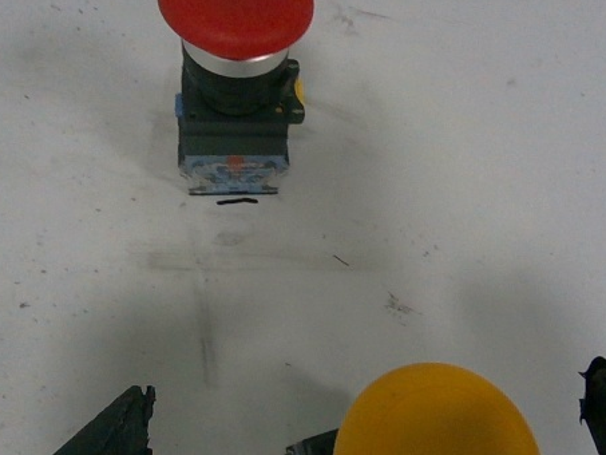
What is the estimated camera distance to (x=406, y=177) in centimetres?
20.7

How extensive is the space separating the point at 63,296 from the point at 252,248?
0.063 metres

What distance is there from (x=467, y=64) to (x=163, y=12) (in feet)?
0.497

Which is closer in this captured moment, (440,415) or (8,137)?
(440,415)

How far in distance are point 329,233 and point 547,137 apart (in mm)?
108

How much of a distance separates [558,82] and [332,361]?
167 mm

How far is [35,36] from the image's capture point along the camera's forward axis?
0.210 meters

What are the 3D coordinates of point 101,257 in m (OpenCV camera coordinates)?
(-0.066, 0.010, 0.175)

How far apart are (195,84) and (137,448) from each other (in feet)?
0.322

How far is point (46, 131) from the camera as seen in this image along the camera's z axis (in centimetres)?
19.2

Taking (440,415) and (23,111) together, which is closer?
(440,415)

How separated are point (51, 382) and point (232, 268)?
6.5 centimetres

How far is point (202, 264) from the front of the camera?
179 millimetres

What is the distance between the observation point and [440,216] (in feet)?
0.661

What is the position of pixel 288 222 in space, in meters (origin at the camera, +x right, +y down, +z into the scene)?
(-0.005, -0.001, 0.191)

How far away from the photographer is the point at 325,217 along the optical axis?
0.636ft

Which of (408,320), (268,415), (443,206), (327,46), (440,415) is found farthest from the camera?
(327,46)

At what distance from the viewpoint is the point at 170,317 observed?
169 millimetres

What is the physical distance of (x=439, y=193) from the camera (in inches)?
8.10

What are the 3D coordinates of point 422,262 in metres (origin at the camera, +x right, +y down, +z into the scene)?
(0.043, 0.013, 0.191)

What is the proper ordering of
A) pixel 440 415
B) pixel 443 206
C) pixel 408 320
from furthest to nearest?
pixel 443 206, pixel 408 320, pixel 440 415

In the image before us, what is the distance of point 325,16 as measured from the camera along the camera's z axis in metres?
0.238

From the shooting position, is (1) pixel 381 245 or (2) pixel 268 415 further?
(1) pixel 381 245
